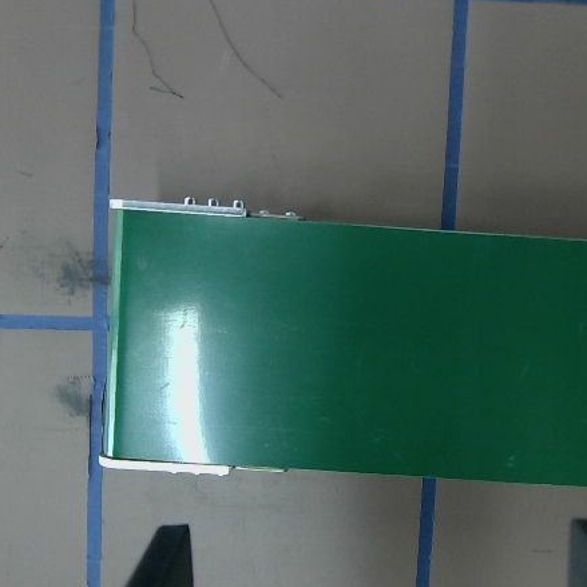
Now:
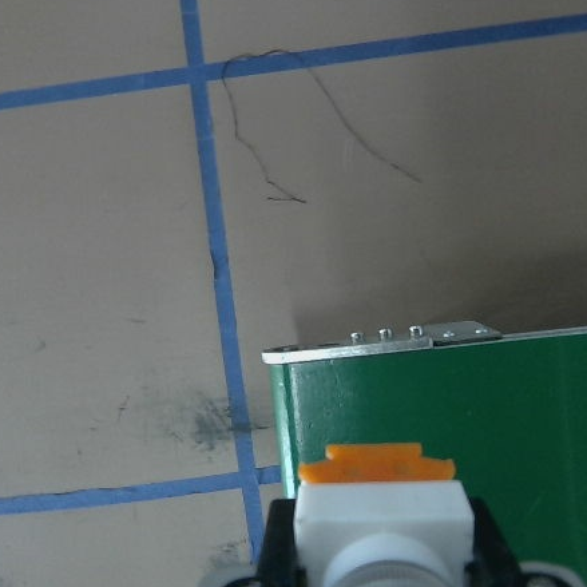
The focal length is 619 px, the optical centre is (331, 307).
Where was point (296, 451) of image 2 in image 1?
[124, 287]
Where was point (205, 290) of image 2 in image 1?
[87, 158]
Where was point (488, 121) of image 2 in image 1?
[345, 56]
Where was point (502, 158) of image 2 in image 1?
[351, 90]
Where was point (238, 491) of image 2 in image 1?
[89, 333]
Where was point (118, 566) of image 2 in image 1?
out of view
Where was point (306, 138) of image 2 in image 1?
[192, 43]
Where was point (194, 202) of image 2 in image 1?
[89, 81]
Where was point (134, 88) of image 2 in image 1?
out of view
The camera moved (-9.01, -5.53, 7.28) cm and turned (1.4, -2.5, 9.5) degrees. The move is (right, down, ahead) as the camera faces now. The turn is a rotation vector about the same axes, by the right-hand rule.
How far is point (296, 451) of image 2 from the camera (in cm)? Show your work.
In image 1: (124, 287)
Lens distortion: small
Corrected for the turn = (124, 287) rotated by (-1.4, 2.5, -9.5) degrees = (154, 334)
Shift in x = 154 - 296 = -142 px
Pixels from centre = 154 - 331 = -177 px
Depth = (focal length * move right - pixels from centre * move ahead) / shift = (619 * (-9.01) - (-177) * 7.28) / (-142) = (-5577.19 - (-1288.56)) / (-142) = -4288.63 / (-142) = 30.2 cm
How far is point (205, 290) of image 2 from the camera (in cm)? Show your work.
In image 1: (87, 158)
Lens distortion: small
Corrected for the turn = (87, 158) rotated by (-1.4, 2.5, -9.5) degrees = (99, 215)
Shift in x = 99 - 205 = -106 px
Pixels from centre = 99 - 331 = -232 px
Depth = (focal length * move right - pixels from centre * move ahead) / shift = (619 * (-9.01) - (-232) * 7.28) / (-106) = (-5577.19 - (-1688.96)) / (-106) = -3888.23 / (-106) = 36.7 cm
